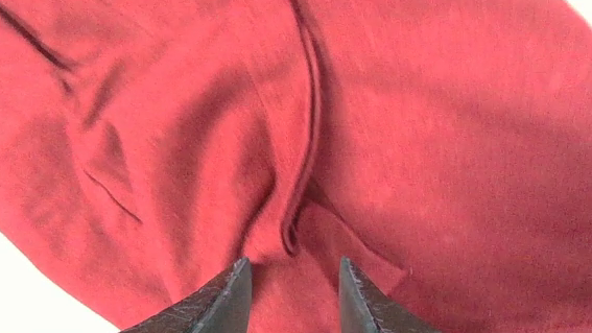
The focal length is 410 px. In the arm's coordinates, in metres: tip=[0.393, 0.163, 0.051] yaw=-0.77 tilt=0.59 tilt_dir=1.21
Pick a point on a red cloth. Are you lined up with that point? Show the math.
Red cloth: at (426, 125)
Where the gripper would land: (313, 240)
Error right in the picture ≈ 0.042 m
Error up in the picture ≈ 0.049 m
Picture right, in the arm's axes = (cos(yaw), sin(yaw)) = (cos(-0.77), sin(-0.77)) = (0.718, -0.696)
Picture up, in the arm's axes = (-sin(yaw), cos(yaw)) = (0.696, 0.718)
Move = error right * picture right + error up * picture up = 0.042 * (0.718, -0.696) + 0.049 * (0.696, 0.718) = (0.064, 0.006) m
New position = tip + move = (0.393, 0.163) + (0.064, 0.006) = (0.457, 0.169) m
Length of the move = sqrt(0.064^2 + 0.006^2) = 0.064 m
Lined up (within 0.02 m)? 0.064 >= 0.02, so no
